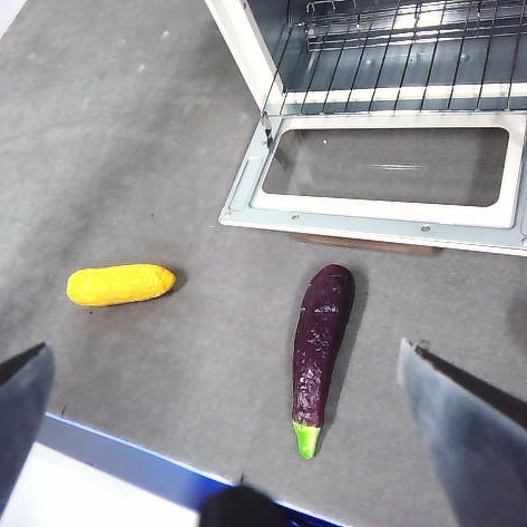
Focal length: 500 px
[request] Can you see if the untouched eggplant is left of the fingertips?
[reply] no
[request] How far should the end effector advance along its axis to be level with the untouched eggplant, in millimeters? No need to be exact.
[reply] 266 mm
